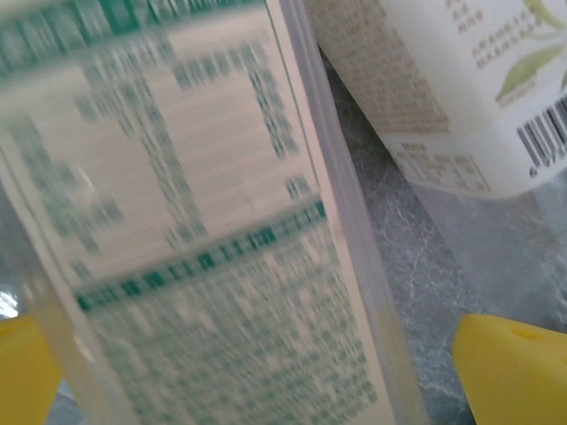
Estimate the gripper-frame move that brings the fingertips to the green-printed bottle at (170,227). In cm, please.
=> left: 1.3 cm, up: 4.3 cm and back: 2.2 cm
Estimate the gripper-frame move that brings the fingertips to the white-labelled bottle at (458,78). In cm, please.
=> right: 3.9 cm, up: 5.8 cm and forward: 1.0 cm
